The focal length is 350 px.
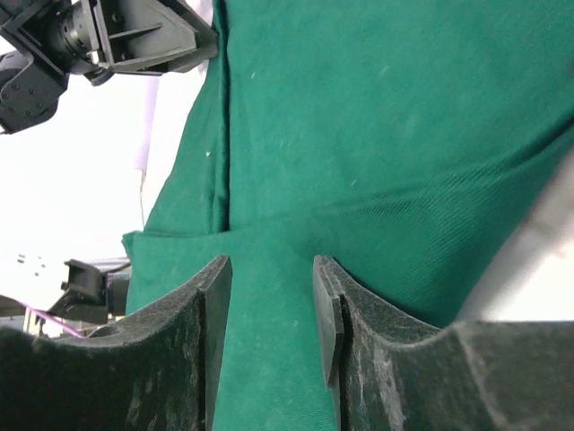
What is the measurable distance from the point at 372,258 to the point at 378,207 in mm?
18

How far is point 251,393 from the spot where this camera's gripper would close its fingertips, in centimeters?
8.4

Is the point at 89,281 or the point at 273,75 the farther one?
the point at 89,281

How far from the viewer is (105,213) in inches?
32.28

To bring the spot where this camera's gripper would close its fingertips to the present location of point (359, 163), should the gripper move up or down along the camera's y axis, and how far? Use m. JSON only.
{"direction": "up", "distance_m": 0.039}

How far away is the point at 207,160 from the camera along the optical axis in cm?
27.8

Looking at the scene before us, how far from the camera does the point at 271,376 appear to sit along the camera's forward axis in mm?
177

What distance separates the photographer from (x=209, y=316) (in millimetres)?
102

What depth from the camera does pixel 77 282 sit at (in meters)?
0.530

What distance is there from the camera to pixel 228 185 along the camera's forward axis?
0.884ft

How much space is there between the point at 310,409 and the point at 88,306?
1.647ft

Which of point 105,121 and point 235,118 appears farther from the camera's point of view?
point 105,121

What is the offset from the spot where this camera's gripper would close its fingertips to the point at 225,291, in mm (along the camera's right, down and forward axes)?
(-17, 9, -18)

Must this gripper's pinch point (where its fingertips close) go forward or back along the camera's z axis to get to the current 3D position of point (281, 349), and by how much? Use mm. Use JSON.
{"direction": "forward", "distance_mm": 24}

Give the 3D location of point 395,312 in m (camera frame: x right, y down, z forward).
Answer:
(0.025, 0.023, 0.084)

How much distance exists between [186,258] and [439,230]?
0.204 meters

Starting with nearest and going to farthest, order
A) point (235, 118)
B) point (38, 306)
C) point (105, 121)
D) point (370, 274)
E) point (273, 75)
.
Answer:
1. point (370, 274)
2. point (273, 75)
3. point (235, 118)
4. point (38, 306)
5. point (105, 121)

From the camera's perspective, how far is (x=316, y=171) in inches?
6.37

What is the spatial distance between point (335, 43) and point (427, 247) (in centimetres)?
10.1

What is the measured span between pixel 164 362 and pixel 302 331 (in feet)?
0.347

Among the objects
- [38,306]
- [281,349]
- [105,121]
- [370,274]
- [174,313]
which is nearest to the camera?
[174,313]

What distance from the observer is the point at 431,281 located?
0.332 feet

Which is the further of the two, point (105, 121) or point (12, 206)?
point (12, 206)

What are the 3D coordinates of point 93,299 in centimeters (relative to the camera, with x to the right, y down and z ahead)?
(-30.0, 12.7, 53.9)

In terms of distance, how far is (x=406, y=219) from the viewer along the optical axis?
107 millimetres

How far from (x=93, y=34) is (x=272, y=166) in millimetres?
214

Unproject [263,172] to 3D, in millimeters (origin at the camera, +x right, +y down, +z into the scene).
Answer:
(-15, -27, 213)
